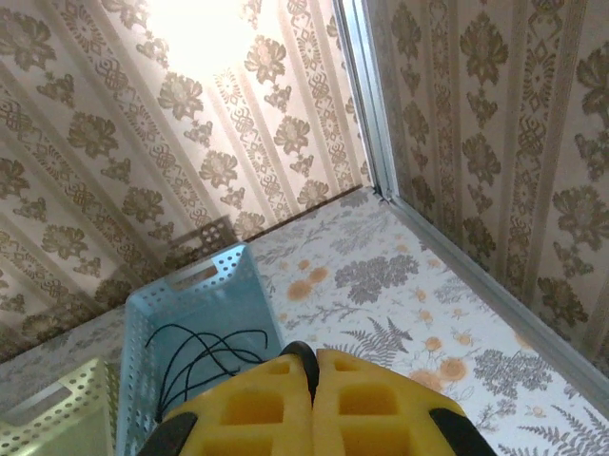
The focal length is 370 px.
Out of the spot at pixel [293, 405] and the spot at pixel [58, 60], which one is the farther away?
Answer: the spot at pixel [58, 60]
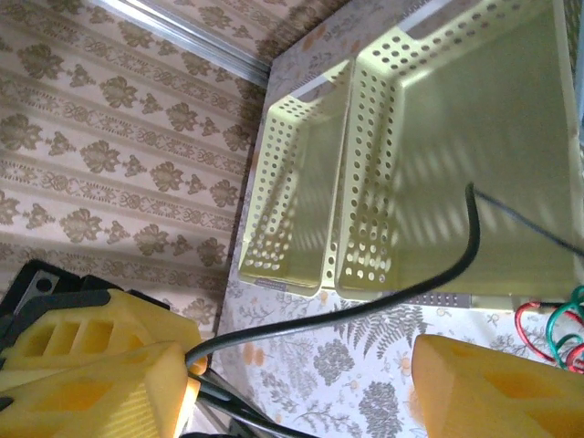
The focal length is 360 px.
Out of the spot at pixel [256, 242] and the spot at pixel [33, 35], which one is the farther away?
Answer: the spot at pixel [33, 35]
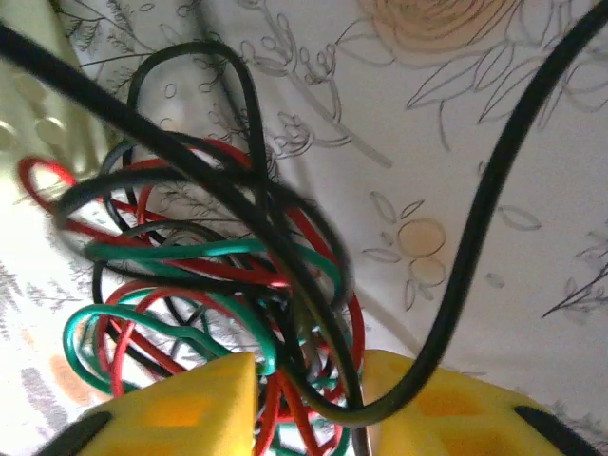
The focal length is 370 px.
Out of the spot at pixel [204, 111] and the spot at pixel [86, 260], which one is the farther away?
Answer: the spot at pixel [86, 260]
